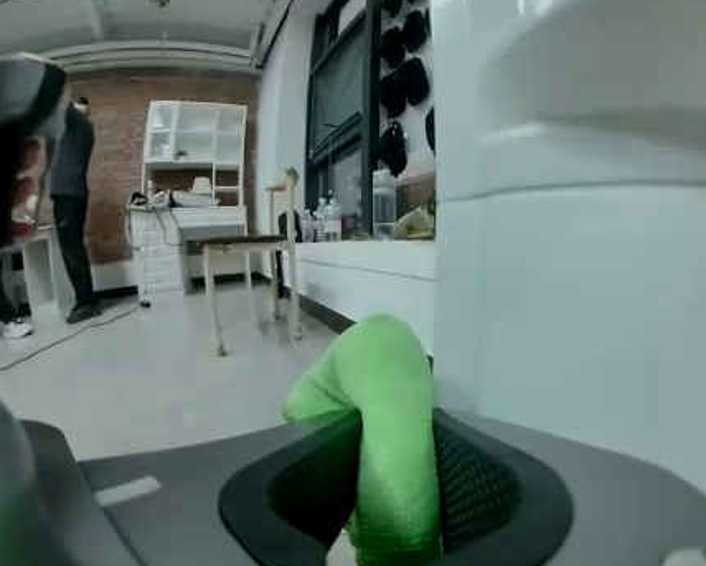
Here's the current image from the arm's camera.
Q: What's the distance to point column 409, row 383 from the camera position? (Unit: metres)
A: Maybe 0.1 m.
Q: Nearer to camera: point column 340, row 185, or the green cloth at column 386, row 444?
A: The green cloth at column 386, row 444 is closer to the camera.
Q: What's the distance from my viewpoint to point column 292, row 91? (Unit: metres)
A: Somewhere near 1.8 m.
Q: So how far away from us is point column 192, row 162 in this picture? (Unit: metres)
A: I'd say 2.2 m.
